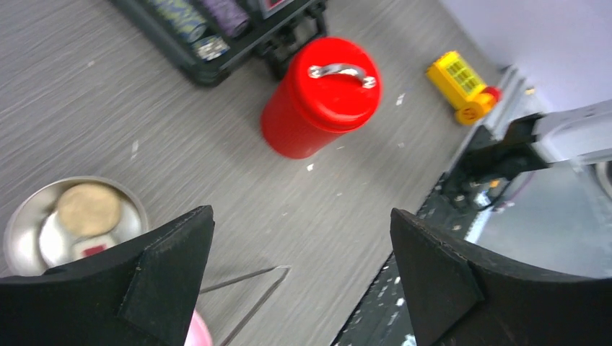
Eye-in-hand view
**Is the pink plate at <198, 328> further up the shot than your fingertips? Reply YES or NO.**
NO.

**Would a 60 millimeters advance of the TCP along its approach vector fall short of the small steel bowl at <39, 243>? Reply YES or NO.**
YES

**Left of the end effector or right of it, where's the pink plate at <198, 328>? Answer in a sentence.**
With respect to the fingers, the pink plate at <198, 328> is located on the left.

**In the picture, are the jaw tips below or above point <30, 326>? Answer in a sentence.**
In the picture, the jaw tips are above point <30, 326>.

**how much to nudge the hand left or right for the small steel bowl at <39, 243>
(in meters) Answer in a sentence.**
Measured sideways from the fingers, the position of the small steel bowl at <39, 243> is 0.281 meters to the left.

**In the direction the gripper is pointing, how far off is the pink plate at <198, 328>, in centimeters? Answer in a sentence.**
In the gripper's forward direction, the gap from the tips to the pink plate at <198, 328> measures 1.2 centimeters.

